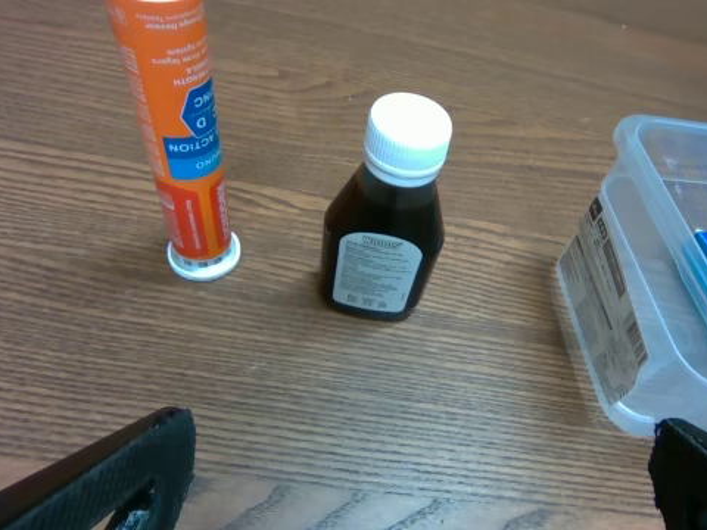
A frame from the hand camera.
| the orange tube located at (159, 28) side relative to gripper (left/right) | Left. |
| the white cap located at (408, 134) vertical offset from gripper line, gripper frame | Up by 1.6 in. |
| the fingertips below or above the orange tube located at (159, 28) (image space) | Below. |
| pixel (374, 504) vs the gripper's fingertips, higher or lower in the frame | Lower. |
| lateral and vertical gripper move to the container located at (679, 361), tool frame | Right by 3.7 in; down by 1.4 in. |
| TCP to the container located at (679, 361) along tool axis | 2.7 in. |
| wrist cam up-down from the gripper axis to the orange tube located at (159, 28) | Up by 2.9 in. |
